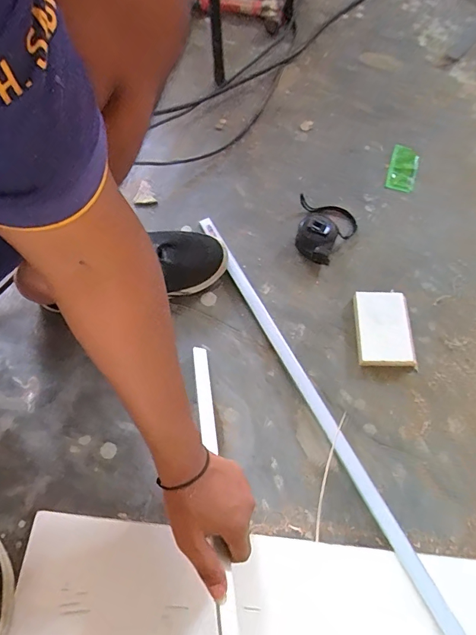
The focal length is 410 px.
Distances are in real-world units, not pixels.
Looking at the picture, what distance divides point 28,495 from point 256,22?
0.925 metres

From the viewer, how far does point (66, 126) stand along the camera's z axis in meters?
0.213

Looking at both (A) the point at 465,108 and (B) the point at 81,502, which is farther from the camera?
(A) the point at 465,108

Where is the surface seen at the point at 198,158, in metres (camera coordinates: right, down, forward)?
(-0.066, -0.266, 0.686)

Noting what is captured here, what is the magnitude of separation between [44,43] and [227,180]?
0.504 m

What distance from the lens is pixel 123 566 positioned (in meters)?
0.439

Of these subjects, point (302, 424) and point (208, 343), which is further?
point (208, 343)

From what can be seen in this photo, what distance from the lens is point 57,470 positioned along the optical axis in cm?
49.3

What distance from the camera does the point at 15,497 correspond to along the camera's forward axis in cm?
47.9

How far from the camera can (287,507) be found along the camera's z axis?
473mm

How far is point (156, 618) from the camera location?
0.419 m

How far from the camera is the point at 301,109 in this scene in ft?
2.358

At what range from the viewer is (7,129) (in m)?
0.191

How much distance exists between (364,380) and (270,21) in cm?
72.1

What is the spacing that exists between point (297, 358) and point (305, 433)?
0.097 metres

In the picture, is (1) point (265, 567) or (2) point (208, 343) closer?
(1) point (265, 567)

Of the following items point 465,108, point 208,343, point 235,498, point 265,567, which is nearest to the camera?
point 235,498

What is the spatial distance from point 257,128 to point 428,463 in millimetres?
582

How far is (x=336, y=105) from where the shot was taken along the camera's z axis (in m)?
0.706

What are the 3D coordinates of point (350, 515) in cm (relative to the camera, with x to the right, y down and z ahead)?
(12.9, 22.6, 46.9)

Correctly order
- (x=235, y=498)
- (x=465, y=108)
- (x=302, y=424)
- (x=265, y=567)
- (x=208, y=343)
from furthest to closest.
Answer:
(x=465, y=108)
(x=208, y=343)
(x=302, y=424)
(x=265, y=567)
(x=235, y=498)

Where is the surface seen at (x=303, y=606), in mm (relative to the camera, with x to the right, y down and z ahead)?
(68, 298, 422)

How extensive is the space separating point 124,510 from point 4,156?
1.351 ft
